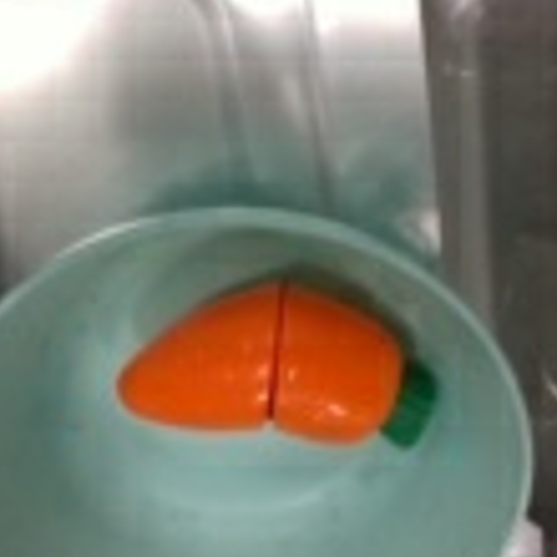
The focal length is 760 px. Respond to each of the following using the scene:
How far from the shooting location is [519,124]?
0.20 metres

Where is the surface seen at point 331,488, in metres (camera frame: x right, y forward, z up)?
(0.015, 0.218, -0.061)

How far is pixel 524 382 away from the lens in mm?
220

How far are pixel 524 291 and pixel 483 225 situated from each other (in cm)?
2.3

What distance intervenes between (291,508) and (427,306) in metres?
0.08

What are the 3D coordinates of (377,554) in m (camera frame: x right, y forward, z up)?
(0.027, 0.204, -0.074)

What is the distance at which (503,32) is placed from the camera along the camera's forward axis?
0.19m

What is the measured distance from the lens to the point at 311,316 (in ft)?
0.59

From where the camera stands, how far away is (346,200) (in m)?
0.19

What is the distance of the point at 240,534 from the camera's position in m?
0.22

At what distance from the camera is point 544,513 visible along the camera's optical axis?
23.0 cm

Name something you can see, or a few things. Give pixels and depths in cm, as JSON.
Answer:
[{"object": "carrot", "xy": [270, 377], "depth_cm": 17.6}]

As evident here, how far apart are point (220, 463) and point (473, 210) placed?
101mm

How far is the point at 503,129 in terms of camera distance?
198mm
